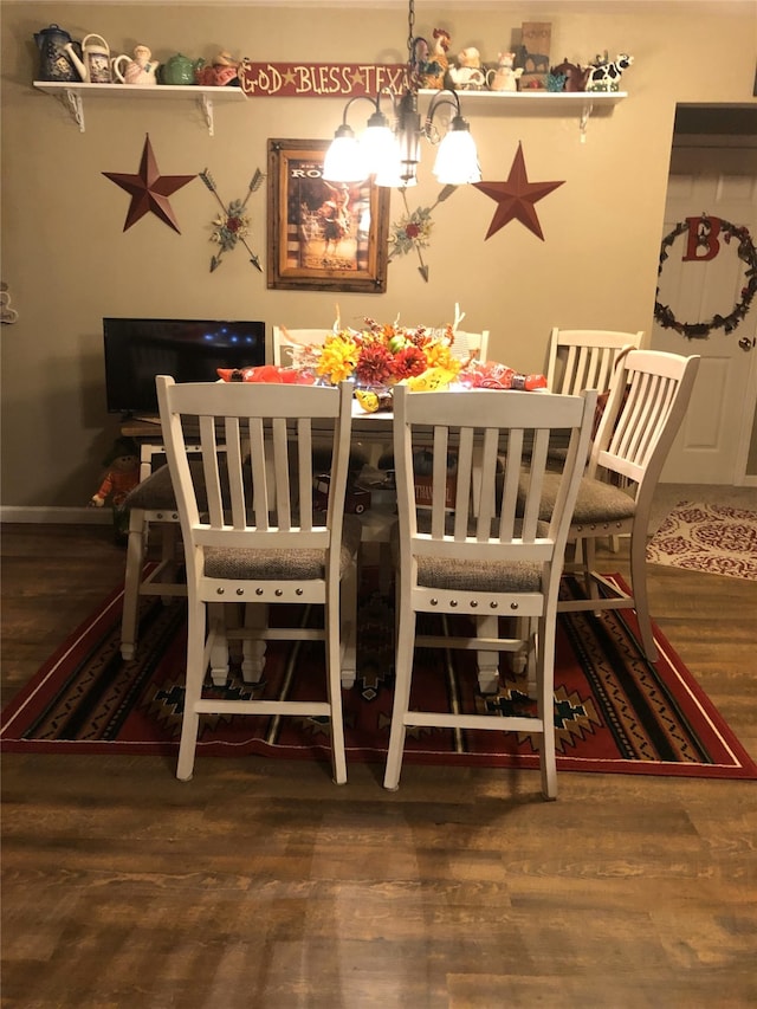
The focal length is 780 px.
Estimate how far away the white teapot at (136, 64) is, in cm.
343.0
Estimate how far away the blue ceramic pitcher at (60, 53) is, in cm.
341.0
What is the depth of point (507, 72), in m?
3.400
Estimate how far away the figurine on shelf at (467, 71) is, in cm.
339.3
